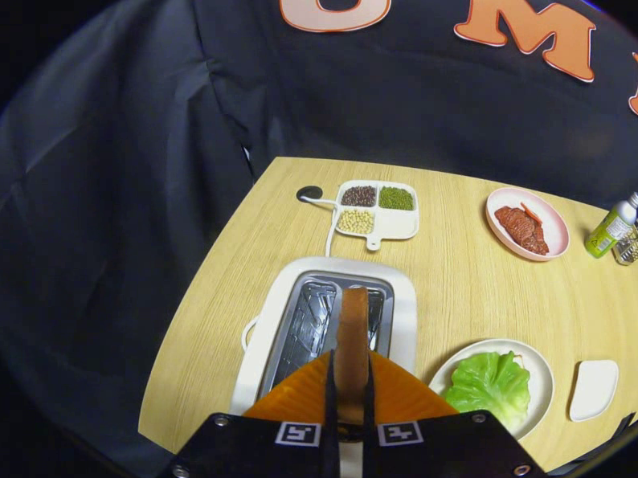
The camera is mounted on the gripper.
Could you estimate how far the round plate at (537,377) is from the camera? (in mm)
252mm
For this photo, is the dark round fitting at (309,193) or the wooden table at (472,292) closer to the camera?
the wooden table
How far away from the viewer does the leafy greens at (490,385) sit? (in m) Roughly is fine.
0.24m
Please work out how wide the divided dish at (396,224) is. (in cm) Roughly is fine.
15cm
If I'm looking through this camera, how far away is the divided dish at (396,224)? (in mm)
446mm
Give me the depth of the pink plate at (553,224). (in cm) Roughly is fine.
46cm
